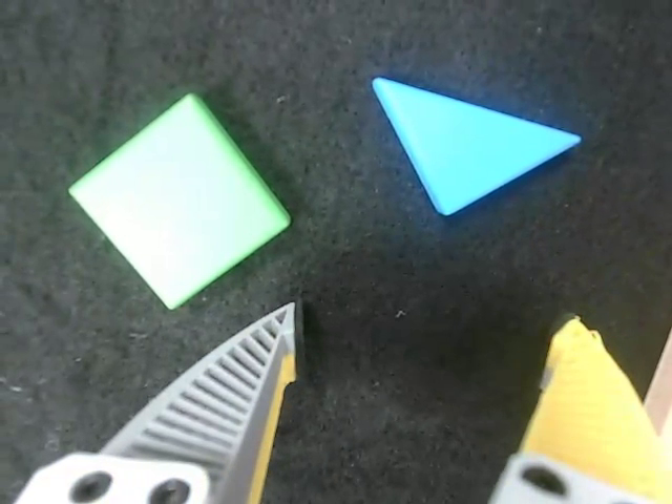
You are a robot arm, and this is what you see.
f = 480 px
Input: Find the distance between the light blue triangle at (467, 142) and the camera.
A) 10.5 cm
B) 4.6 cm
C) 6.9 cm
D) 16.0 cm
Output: A
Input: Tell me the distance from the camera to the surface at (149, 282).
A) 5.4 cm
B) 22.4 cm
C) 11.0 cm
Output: C
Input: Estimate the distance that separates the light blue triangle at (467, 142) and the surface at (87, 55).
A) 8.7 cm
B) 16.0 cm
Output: A
